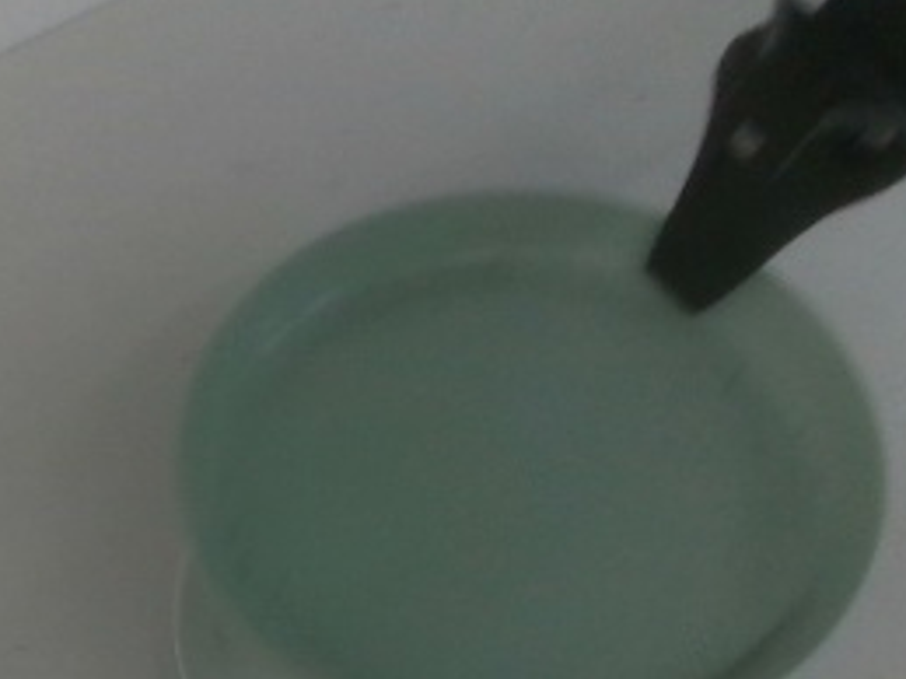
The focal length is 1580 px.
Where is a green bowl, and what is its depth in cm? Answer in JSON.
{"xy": [536, 474], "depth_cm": 44.6}
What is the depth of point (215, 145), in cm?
70.3
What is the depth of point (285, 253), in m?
0.649
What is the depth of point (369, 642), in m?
0.423
